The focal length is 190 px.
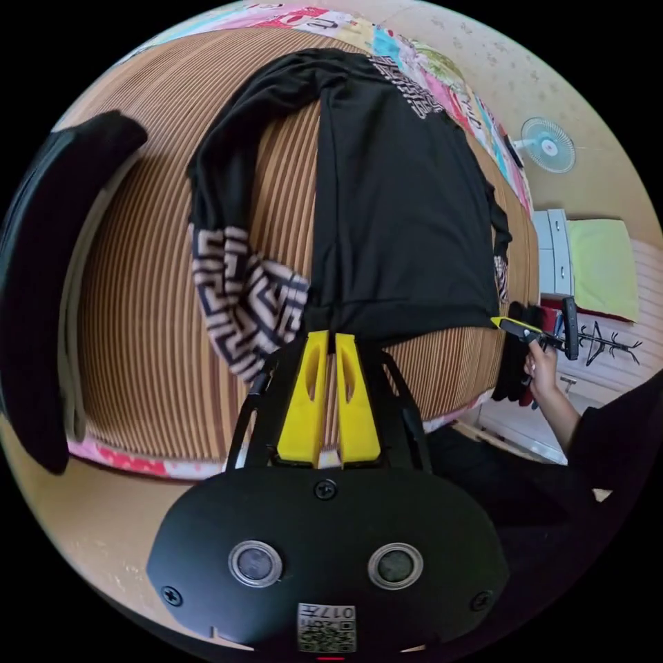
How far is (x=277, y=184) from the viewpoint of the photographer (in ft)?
0.564

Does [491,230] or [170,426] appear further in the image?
[491,230]

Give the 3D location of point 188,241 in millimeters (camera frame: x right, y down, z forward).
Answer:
(-149, -101, 151)

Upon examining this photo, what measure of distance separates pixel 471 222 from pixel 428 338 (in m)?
0.311

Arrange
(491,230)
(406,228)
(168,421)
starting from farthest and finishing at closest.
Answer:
1. (491,230)
2. (406,228)
3. (168,421)

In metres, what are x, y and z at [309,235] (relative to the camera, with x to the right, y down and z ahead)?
(-0.028, -0.119, 0.203)

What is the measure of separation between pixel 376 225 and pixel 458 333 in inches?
11.54

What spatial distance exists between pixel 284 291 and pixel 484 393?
2.431 ft

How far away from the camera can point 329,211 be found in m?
0.200

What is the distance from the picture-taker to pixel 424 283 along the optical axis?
0.968ft

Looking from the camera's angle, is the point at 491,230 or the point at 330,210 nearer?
the point at 330,210

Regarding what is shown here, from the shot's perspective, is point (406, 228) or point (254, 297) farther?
point (406, 228)

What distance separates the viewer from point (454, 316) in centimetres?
35.1

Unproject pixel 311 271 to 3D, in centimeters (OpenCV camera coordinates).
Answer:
(-2.5, -7.7, 21.1)

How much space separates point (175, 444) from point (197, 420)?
2.08 inches

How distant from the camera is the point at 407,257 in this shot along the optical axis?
270 mm

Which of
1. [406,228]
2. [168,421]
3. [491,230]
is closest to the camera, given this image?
[168,421]

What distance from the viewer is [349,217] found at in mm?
211

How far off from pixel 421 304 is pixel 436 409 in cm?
24.9

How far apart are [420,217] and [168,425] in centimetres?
47.0

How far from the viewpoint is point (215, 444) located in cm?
20.1

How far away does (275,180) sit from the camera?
17.0 cm

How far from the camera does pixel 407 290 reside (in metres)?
0.280
